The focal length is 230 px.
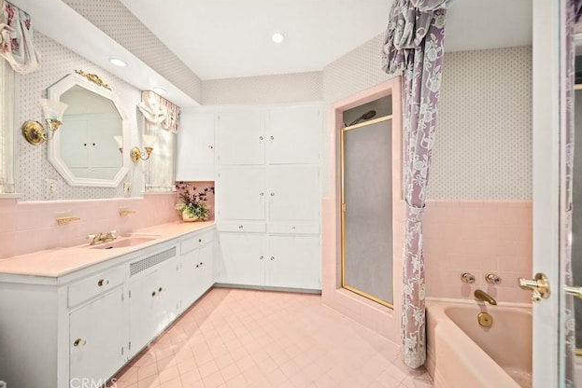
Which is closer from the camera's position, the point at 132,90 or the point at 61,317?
the point at 61,317

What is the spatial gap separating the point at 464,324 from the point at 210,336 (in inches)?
76.9

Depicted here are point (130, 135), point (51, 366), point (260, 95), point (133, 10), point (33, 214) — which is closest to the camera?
point (51, 366)

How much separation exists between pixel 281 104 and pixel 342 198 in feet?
4.35

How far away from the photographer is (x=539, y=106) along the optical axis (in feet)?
2.40

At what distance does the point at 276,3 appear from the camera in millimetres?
1732

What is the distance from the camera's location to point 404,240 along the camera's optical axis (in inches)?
68.3

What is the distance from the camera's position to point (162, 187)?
2.75m

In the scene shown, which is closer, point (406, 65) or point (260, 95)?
point (406, 65)

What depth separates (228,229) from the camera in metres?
2.90

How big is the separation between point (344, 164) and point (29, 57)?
2.51 m

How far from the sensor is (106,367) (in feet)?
4.61

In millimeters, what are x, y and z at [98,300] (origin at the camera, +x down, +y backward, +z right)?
(634, -1364, -1142)

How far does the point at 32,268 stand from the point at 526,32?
11.0 ft

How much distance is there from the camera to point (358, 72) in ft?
7.28

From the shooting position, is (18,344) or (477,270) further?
(477,270)

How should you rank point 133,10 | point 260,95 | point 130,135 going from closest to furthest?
point 133,10, point 130,135, point 260,95

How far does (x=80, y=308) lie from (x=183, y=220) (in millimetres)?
1760

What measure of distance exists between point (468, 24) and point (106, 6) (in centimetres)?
247

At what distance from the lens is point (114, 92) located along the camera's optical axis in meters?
2.14

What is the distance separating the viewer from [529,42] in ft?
5.60

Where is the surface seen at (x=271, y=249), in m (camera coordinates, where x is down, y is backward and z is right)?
(0.68, -2.84, -0.24)

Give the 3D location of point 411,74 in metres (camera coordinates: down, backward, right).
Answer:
(-0.83, -1.60, 0.83)
